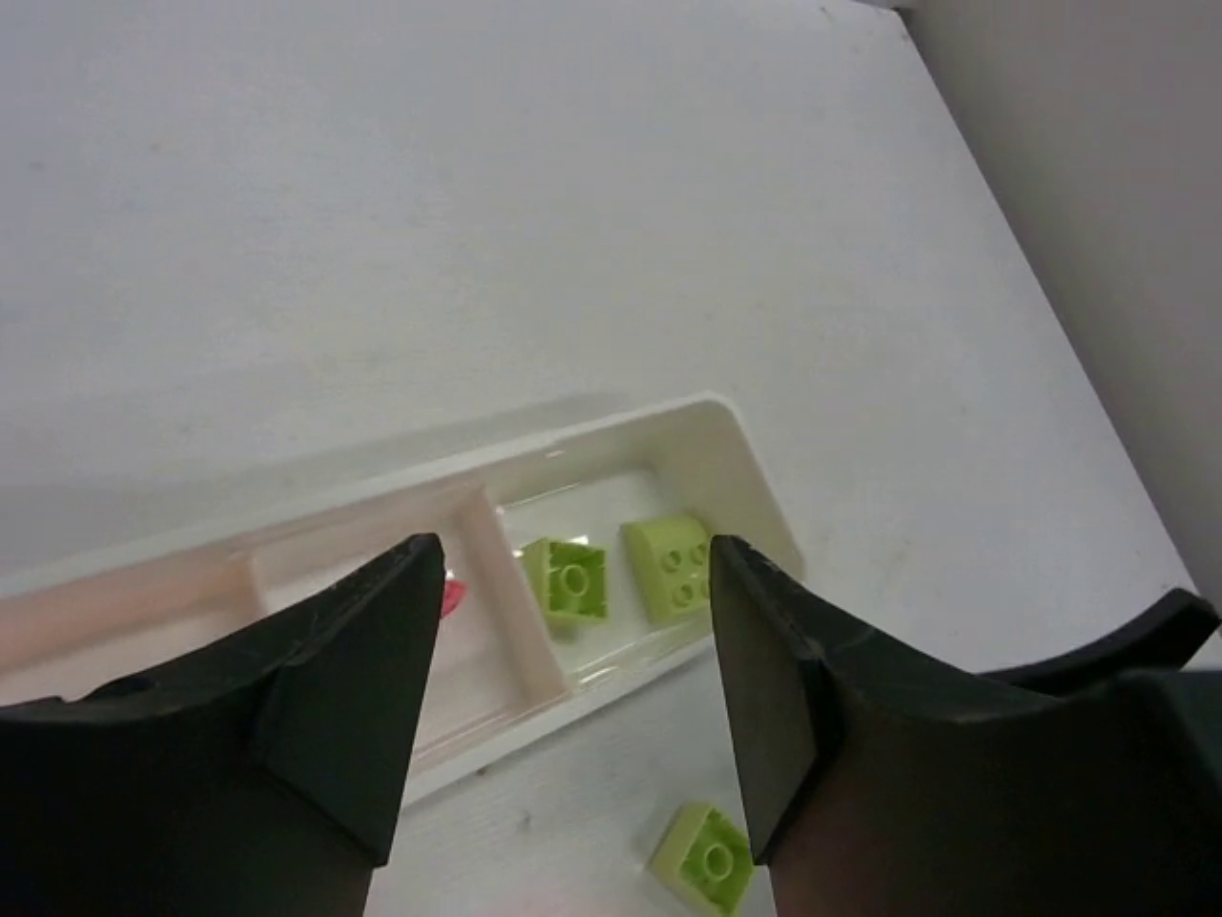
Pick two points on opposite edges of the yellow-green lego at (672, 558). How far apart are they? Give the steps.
Real size ≈ 4.4 cm
Edges: (661, 518), (688, 613)
Apparent size = √((688 − 661)² + (613 − 518)²) = 99 px
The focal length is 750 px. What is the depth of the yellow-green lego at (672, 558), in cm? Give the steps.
Depth = focal length × real size / apparent size = 750 × 4.4 / 99 = 33.3 cm
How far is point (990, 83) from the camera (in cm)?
67.7
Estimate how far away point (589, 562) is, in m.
0.316
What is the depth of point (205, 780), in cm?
6.1
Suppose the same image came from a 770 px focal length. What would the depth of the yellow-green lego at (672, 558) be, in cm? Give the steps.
Depth = focal length × real size / apparent size = 770 × 4.4 / 99 = 34.2 cm
